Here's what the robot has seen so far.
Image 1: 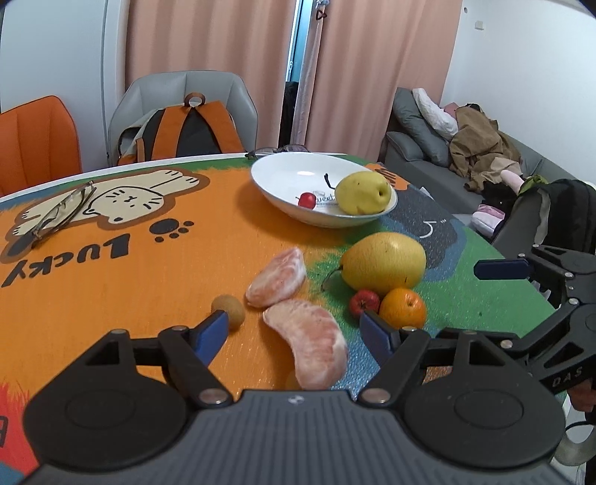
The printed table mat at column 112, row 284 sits 21.7 cm from the camera.
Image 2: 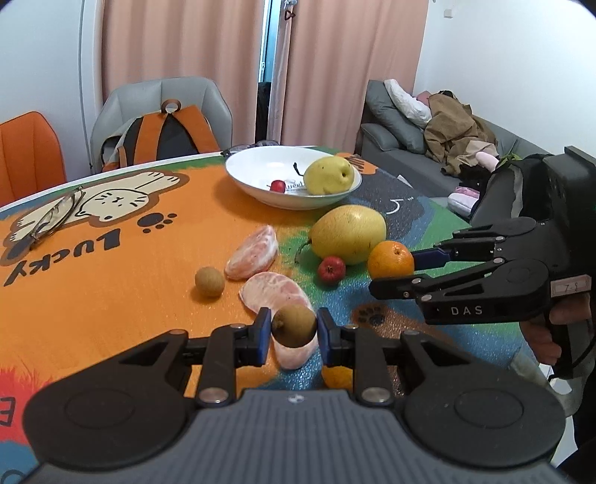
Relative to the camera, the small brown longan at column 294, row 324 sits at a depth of 13.2 cm.
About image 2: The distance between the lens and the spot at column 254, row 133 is 160.3 cm.
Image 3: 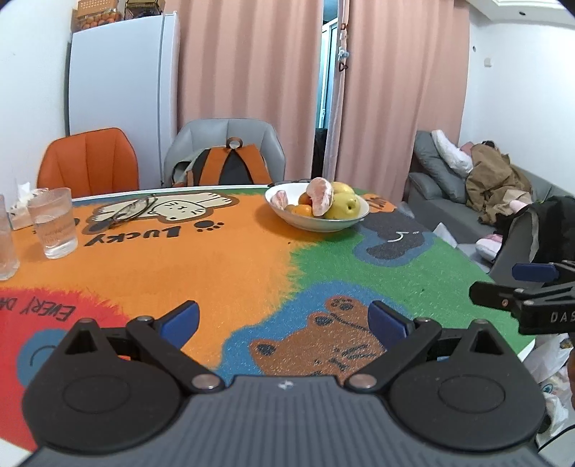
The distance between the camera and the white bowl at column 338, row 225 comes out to 43.3 cm.
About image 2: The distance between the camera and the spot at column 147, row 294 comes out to 22.5 cm.
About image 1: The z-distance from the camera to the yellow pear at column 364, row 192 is 31.7 cm.
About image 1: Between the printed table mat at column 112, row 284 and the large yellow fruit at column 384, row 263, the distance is 24.5 cm.
